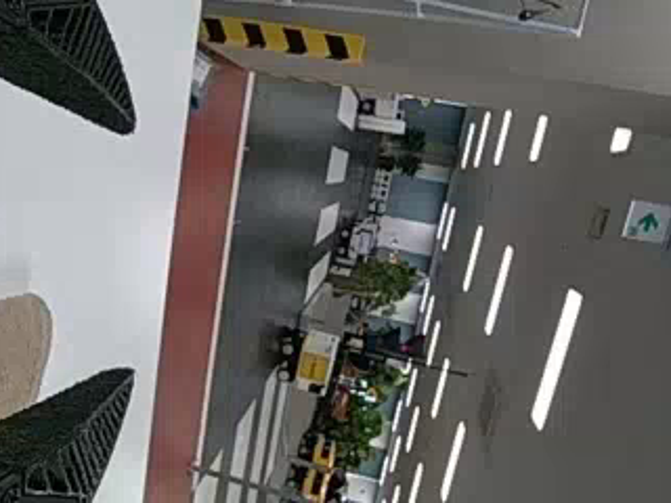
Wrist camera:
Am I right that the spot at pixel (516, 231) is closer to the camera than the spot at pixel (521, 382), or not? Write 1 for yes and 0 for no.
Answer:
0
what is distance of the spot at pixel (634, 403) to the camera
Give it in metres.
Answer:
2.76 meters
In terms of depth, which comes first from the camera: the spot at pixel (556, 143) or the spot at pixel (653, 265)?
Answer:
The spot at pixel (653, 265)
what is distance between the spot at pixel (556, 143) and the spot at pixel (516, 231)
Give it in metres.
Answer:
1.30 meters
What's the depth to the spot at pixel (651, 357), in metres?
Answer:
2.69 meters
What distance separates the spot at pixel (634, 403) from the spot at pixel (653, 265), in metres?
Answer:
0.85 meters
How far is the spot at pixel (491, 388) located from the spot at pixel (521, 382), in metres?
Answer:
1.04 meters
